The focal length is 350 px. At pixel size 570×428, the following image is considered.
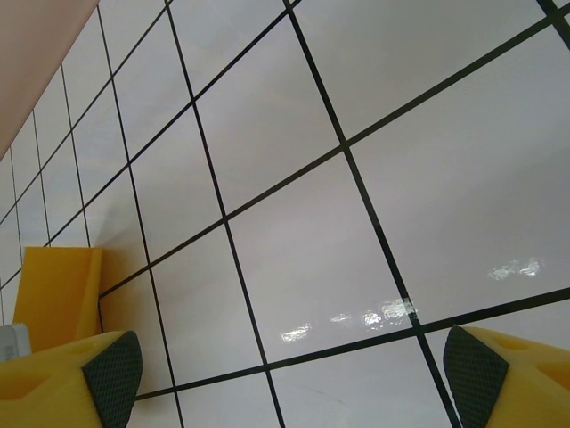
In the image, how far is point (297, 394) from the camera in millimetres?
203

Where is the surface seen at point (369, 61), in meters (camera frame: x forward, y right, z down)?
(0.185, 0.045, -0.083)

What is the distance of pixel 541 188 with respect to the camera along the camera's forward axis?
0.138 metres

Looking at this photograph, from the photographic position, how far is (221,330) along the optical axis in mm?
243

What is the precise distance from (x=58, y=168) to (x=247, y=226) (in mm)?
324

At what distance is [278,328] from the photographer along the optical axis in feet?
0.700

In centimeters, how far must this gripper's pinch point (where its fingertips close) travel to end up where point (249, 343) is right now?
14.3

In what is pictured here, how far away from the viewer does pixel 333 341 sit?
190 mm

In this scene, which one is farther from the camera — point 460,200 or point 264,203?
point 264,203

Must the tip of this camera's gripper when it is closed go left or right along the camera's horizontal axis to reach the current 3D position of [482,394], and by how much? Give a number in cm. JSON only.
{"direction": "right", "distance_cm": 4.1}

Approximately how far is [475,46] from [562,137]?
0.054m

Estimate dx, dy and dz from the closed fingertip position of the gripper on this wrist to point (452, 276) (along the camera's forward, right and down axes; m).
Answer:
(0.063, 0.073, -0.008)

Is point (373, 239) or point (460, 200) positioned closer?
point (460, 200)

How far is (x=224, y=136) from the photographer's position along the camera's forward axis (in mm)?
249

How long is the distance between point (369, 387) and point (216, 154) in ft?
0.580

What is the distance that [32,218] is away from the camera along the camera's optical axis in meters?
0.471

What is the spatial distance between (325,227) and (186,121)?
151mm

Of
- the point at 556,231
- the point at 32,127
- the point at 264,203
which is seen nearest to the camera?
the point at 556,231

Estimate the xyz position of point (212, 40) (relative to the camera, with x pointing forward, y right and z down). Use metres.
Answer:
(0.261, -0.054, -0.132)

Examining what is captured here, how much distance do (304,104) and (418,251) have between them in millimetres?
107

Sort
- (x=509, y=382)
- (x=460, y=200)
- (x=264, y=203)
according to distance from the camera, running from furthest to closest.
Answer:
1. (x=264, y=203)
2. (x=460, y=200)
3. (x=509, y=382)

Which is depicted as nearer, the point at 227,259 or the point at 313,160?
the point at 313,160

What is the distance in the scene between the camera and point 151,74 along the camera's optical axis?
309 mm

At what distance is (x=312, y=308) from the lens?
0.199 meters

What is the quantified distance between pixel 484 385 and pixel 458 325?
84mm

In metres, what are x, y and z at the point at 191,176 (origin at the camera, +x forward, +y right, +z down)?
(0.269, -0.071, -0.032)

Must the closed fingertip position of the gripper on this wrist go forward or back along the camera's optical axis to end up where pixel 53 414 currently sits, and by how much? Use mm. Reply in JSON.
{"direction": "back", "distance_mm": 31}
